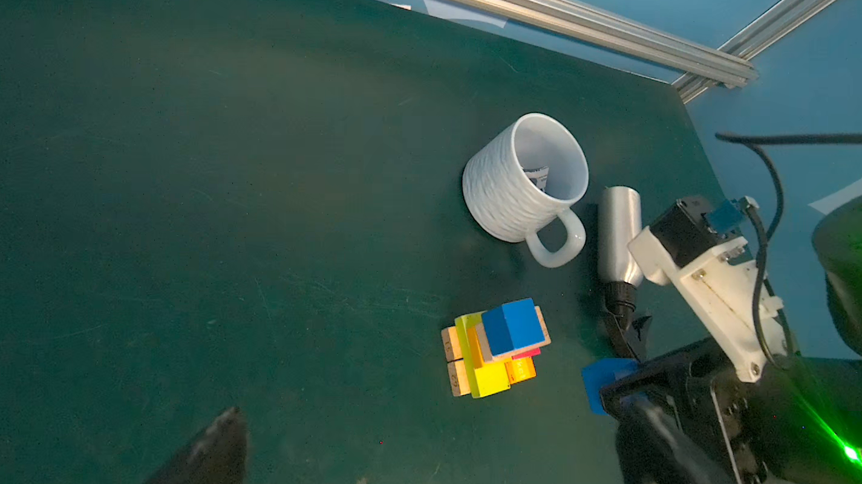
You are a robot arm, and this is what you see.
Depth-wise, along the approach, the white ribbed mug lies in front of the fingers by 11 inches.
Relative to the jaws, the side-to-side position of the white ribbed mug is 3 inches to the right.
